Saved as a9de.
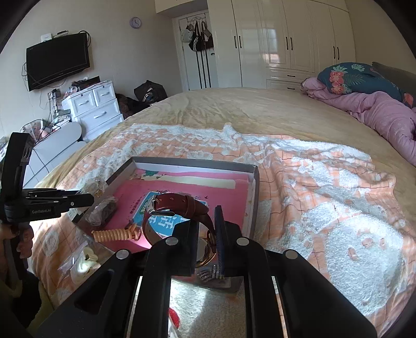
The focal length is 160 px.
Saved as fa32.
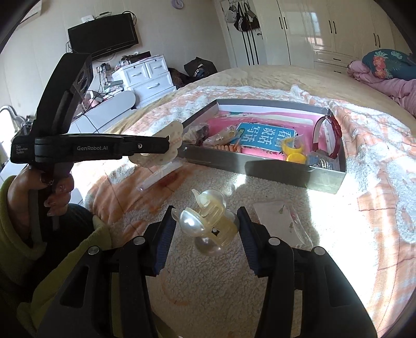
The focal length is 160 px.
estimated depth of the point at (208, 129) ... 321 millimeters
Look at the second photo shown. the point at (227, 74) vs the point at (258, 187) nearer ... The point at (258, 187)
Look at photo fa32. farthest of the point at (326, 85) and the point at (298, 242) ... The point at (326, 85)
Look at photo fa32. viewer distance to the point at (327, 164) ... 166 millimeters
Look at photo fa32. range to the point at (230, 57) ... 2812 millimeters
